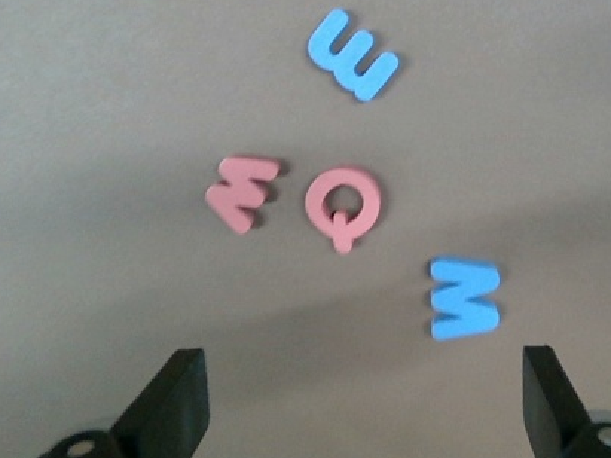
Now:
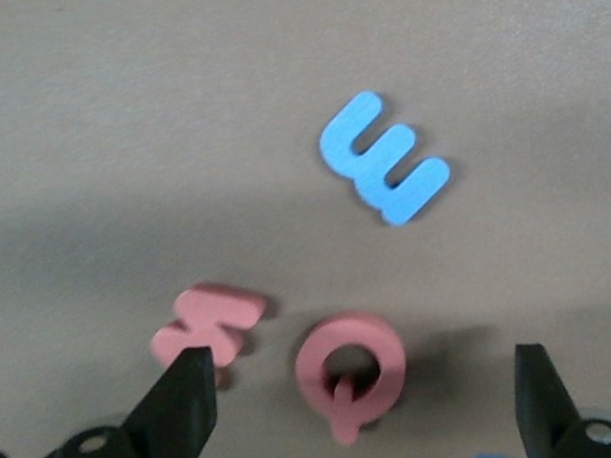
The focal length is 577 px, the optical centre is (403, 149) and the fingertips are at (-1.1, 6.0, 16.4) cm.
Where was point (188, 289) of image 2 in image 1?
[226, 157]
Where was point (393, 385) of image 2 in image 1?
[373, 211]
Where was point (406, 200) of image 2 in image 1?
[370, 82]
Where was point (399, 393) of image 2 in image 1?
[377, 216]
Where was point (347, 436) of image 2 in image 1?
[344, 248]
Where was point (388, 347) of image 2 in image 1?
[368, 186]
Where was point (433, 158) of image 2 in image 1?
[386, 52]
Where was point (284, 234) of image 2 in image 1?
[288, 114]
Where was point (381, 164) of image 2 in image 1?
[351, 59]
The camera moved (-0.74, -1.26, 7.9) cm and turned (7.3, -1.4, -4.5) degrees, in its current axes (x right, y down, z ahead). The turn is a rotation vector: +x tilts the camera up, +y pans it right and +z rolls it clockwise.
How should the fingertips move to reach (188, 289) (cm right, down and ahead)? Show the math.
In image 1: (226, 157)
Lens distortion: small
Corrected for the turn = (226, 157) rotated by (-7.3, 1.4, 4.5) degrees = (237, 217)
Disparity in y = 217 - 289 = -72 px
Pixels from centre = 217 - 149 = 68 px
Depth = (focal length * move down - pixels from centre * move ahead) / disparity = (577 * (-1.26) - 68 * 7.9) / (-72) = (-727.02 - 537.2) / (-72) = -1264.22 / (-72) = 17.6 cm
Right of the camera = (x - centre x) * depth / focal length = (188 - 403) * 17.6 / 577 = -6.6 cm
Down from the camera = (y - centre y) * depth / focal length = (289 - 149) * 17.6 / 577 = 4.3 cm
From the fingertips = (right, down, depth) - fingertips = (-6.6, 4.3, 17.6) - (-1.1, 6.0, 16.4) = (-5.5, -1.7, 1.2) cm
Between the fingers? no
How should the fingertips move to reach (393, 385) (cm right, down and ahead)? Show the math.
In image 1: (373, 211)
Lens distortion: small
Corrected for the turn = (373, 211) rotated by (-7.3, 1.4, 4.5) degrees = (379, 285)
Disparity in y = 285 - 385 = -100 px
Pixels from centre = 285 - 149 = 136 px
Depth = (focal length * move down - pixels from centre * move ahead) / disparity = (577 * (-1.26) - 136 * 7.9) / (-100) = (-727.02 - 1074.4) / (-100) = -1801.42 / (-100) = 18.0 cm
Right of the camera = (x - centre x) * depth / focal length = (393 - 403) * 18.0 / 577 = -0.3 cm
Down from the camera = (y - centre y) * depth / focal length = (385 - 149) * 18.0 / 577 = 7.4 cm
From the fingertips = (right, down, depth) - fingertips = (-0.3, 7.4, 18.0) - (-1.1, 6.0, 16.4) = (0.8, 1.4, 1.6) cm
Between the fingers? maybe
